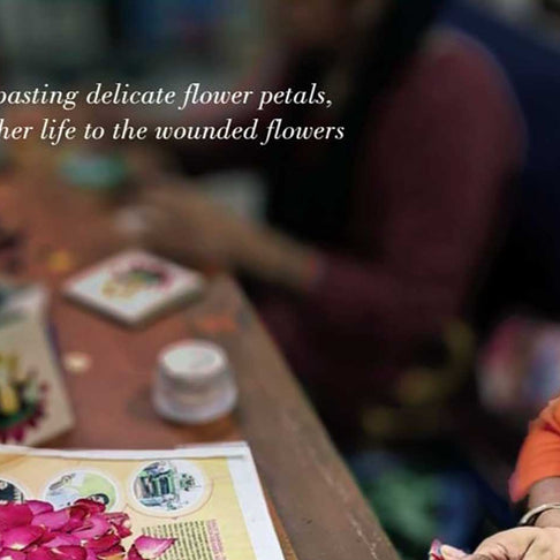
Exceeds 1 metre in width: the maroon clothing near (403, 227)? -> nope
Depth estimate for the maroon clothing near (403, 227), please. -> It's about 2.01 metres away.
